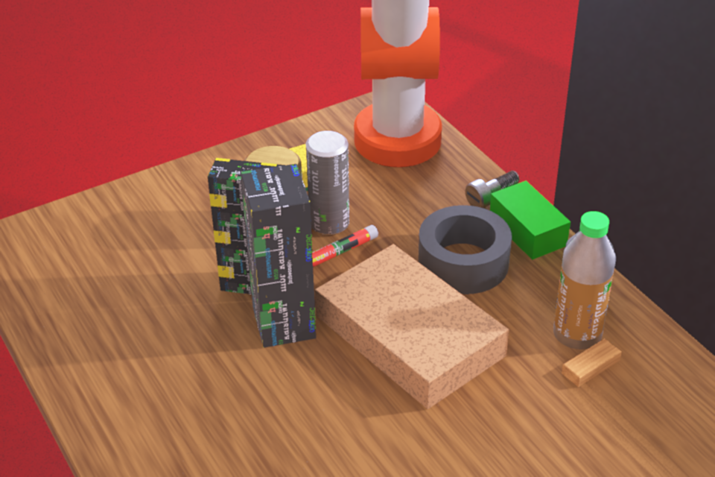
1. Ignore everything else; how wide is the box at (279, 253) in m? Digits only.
0.07
